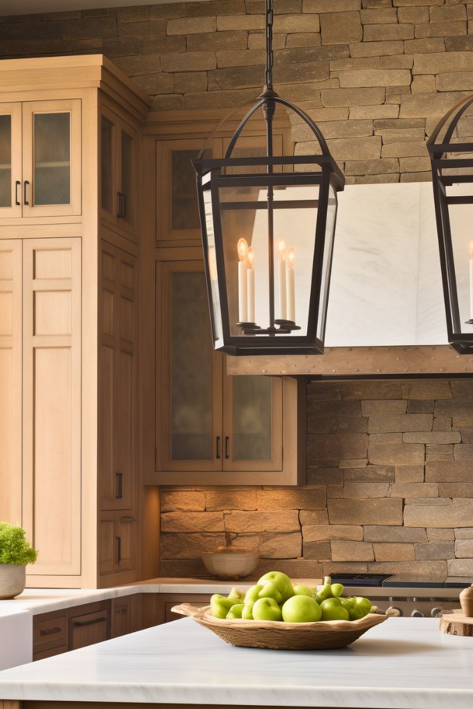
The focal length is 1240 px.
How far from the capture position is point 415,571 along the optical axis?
5.79 meters

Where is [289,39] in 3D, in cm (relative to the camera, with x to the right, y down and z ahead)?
(25, -151, 605)

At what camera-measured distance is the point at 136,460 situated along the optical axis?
18.9 feet

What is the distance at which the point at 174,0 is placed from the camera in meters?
6.10

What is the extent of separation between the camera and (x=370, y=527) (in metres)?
5.88

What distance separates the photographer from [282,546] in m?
5.95

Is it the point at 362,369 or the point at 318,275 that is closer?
the point at 318,275

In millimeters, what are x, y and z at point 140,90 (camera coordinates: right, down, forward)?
(-451, -1228, 5866)

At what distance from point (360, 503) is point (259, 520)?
1.64 feet

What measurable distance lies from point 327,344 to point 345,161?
103cm

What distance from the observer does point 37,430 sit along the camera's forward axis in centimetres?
536

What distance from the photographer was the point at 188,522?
609cm

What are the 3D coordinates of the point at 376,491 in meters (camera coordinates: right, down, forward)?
(0.67, 0.65, 5.88)

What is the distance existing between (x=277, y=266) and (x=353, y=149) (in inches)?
145

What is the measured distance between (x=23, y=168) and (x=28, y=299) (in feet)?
1.89

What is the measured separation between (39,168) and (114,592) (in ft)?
6.17

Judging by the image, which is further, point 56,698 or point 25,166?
point 25,166

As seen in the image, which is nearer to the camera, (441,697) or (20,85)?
(441,697)

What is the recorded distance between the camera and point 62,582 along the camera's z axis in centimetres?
527

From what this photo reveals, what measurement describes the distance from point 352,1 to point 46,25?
1503mm

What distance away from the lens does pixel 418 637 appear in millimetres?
3079
